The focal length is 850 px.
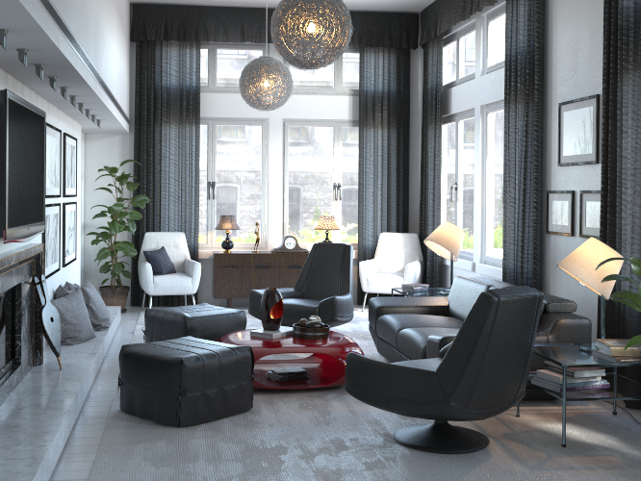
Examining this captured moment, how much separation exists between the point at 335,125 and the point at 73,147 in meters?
3.30

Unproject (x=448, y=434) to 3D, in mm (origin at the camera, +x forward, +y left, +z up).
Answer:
(4303, -628, -956)

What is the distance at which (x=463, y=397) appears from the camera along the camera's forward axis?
399 centimetres

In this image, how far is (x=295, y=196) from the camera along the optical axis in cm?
959

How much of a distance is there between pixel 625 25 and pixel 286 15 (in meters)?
2.07

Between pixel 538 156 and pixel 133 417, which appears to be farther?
pixel 538 156

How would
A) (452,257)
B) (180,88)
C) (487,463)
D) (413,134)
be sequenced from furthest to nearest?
(413,134), (180,88), (452,257), (487,463)

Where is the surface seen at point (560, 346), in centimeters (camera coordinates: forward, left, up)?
(484, -133, -59)

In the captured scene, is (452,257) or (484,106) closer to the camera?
(452,257)

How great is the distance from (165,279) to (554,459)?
524cm

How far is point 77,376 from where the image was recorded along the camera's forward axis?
5030mm

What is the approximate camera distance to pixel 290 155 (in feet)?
31.3

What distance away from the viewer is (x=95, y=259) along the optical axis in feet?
28.2

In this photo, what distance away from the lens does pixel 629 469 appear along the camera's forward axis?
4.00 metres

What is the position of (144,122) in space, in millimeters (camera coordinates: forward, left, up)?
(9100, 1899, 1275)

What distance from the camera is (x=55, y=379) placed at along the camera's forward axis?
4944 millimetres

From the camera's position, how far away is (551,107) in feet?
21.3

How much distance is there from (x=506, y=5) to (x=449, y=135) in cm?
220

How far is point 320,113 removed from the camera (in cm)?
957

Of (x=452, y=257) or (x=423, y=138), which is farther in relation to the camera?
(x=423, y=138)

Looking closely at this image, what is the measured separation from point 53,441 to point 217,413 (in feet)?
3.67

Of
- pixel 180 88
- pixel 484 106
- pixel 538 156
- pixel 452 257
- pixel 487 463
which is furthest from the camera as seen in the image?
pixel 180 88

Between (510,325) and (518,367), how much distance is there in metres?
0.26
